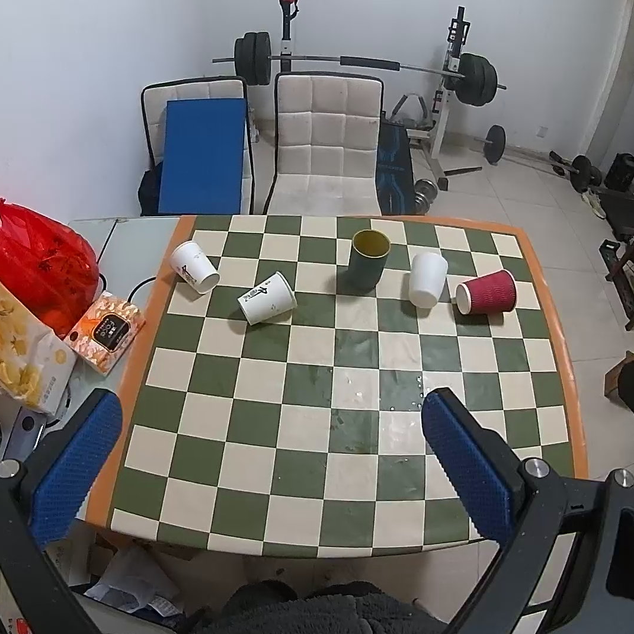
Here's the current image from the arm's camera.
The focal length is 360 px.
If this image were rotated 180 degrees, on which side of the plain white cup at (187, 259) would the dark green cup at (368, 246) be, left or right? Return JSON.
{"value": "left"}
If a zoomed-in crop is centered on the dark green cup at (368, 246) and I want it on the plain white cup at (187, 259) instead, which way do I slide the crop, left or right? Return JSON.
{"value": "left"}
